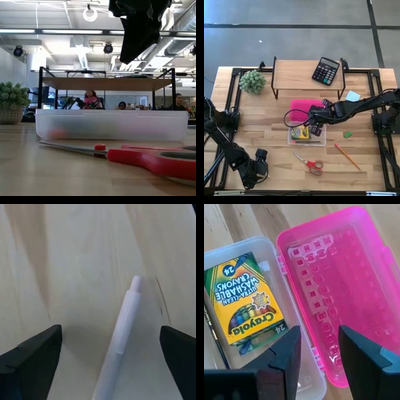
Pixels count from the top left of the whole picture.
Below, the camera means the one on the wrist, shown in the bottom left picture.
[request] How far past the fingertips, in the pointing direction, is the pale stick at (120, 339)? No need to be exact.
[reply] 1 centimeter.
